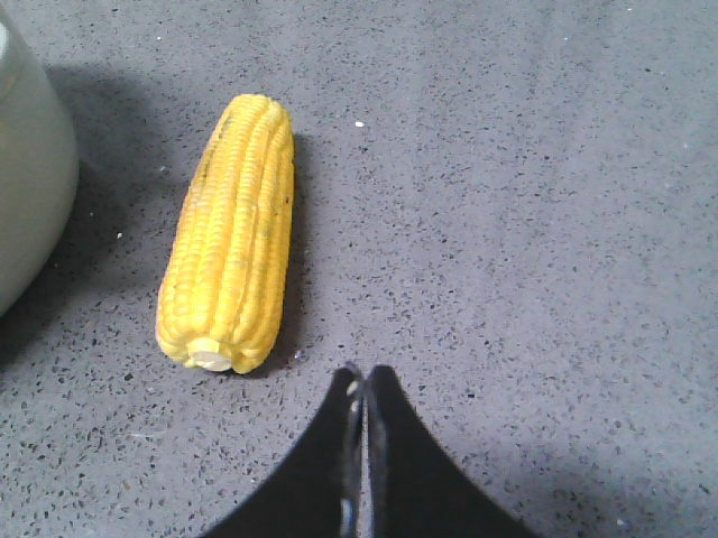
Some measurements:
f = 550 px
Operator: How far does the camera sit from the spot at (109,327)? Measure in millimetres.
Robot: Estimated at 261mm.
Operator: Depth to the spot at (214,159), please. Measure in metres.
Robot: Around 0.259m.
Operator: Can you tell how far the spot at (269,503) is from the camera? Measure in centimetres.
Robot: I'd estimate 6.9cm.
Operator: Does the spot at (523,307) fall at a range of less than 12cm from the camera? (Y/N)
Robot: N
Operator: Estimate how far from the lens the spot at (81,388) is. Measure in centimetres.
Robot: Roughly 24.3cm.
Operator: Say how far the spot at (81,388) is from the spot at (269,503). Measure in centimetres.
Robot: The distance is about 20.8cm.
